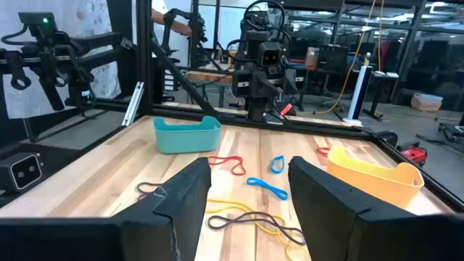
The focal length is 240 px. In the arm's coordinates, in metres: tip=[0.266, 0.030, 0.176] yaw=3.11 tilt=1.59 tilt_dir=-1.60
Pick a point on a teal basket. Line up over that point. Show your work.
Teal basket: pixel (192, 138)
Spot straight below the gripper: below the image
Offset right in the image ≈ -0.085 m
Offset up in the image ≈ 0.395 m
Image right, in the arm's axes = (cos(yaw), sin(yaw)) = (cos(3.11), sin(3.11)) = (-1.000, 0.032)
Image up, in the arm's axes = (-sin(yaw), cos(yaw)) = (-0.032, -1.000)
Move = offset right × image right + offset up × image up = -0.085 × (-1.000, 0.032) + 0.395 × (-0.032, -1.000) = (0.072, -0.398) m
Target = tip + move = (0.266, 0.030) + (0.072, -0.398) = (0.338, -0.368) m
Length of the move = √(0.072² + (-0.398)²) = 0.404 m
Lined up before moving (within 0.02 m)? 0.404 ≥ 0.02, so no
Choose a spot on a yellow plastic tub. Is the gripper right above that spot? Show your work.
Yellow plastic tub: pixel (394, 185)
Spot straight below the gripper: below the image
Offset right in the image ≈ 0.273 m
Offset up in the image ≈ 0.238 m
Image right, in the arm's axes = (cos(yaw), sin(yaw)) = (cos(3.11), sin(3.11)) = (-1.000, 0.032)
Image up, in the arm's axes = (-sin(yaw), cos(yaw)) = (-0.032, -1.000)
Move = offset right × image right + offset up × image up = 0.273 × (-1.000, 0.032) + 0.238 × (-0.032, -1.000) = (-0.281, -0.229) m
Target = tip + move = (0.266, 0.030) + (-0.281, -0.229) = (-0.015, -0.199) m
Length of the move = √((-0.281)² + (-0.229)²) = 0.362 m
Lined up (within 0.02 m)? 0.362 ≥ 0.02, so no
